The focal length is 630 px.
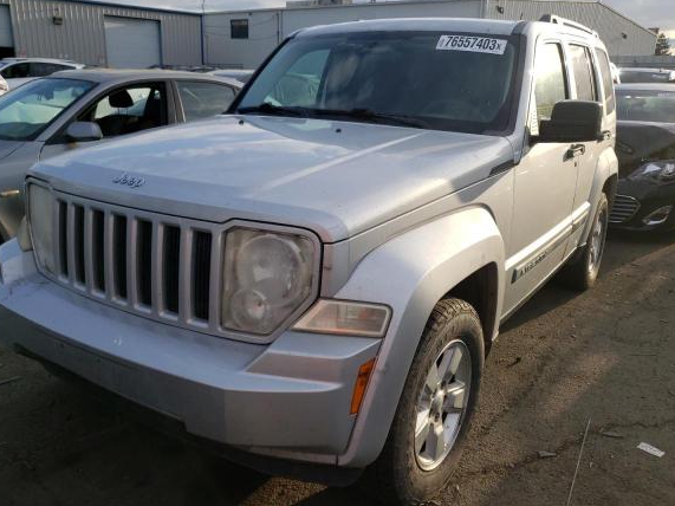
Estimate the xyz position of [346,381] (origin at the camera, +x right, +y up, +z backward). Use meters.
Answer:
(0.03, -0.38, -1.87)

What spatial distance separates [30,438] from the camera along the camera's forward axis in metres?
2.89

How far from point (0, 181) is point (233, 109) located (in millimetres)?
1884

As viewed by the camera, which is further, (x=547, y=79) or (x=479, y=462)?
(x=547, y=79)

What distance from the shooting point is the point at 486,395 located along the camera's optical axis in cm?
344

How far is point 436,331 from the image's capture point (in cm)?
224

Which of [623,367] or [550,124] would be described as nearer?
[550,124]

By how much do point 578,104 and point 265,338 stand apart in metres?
2.00

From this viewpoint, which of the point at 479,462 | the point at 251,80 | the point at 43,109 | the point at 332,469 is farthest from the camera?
the point at 43,109

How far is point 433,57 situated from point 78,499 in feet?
8.78

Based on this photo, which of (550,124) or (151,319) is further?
(550,124)

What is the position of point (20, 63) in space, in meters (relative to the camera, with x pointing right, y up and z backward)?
(-9.47, 5.67, -18.57)

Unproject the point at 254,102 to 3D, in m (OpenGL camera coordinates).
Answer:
(-0.50, 0.91, -3.77)

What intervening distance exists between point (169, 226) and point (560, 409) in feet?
7.57

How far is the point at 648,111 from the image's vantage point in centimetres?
757

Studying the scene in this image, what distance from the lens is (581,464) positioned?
2.85m

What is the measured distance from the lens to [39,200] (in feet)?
8.63

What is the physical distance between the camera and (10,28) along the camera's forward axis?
29033 millimetres

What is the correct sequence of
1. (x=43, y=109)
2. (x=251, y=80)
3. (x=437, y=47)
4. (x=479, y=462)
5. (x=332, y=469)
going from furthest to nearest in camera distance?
(x=43, y=109) → (x=251, y=80) → (x=437, y=47) → (x=479, y=462) → (x=332, y=469)

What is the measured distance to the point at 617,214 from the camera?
6.50m

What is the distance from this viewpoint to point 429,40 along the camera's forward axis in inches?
135

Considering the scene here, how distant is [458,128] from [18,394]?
2616mm

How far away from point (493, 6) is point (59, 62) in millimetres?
20208
